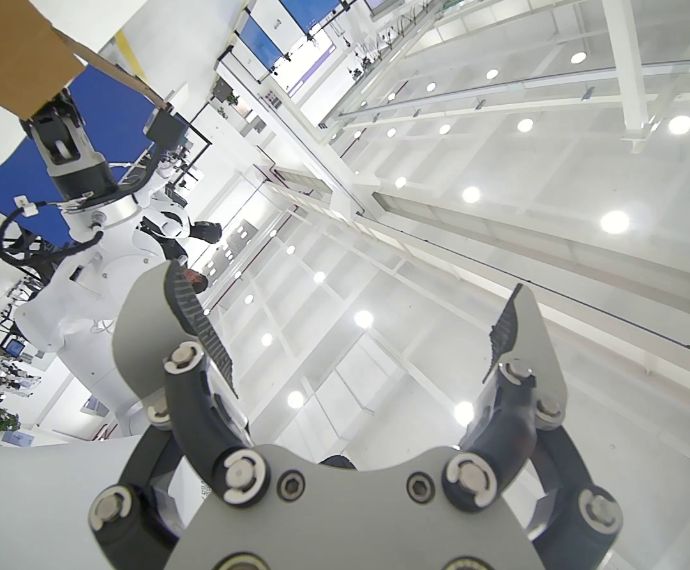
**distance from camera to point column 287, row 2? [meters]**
about 4.095 meters

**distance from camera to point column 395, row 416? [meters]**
about 4.638 meters

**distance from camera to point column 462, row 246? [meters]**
about 5.261 meters

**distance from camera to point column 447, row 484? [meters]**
about 0.056 meters

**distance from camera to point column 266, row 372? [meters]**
about 6.592 meters

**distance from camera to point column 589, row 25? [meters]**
about 3.989 meters

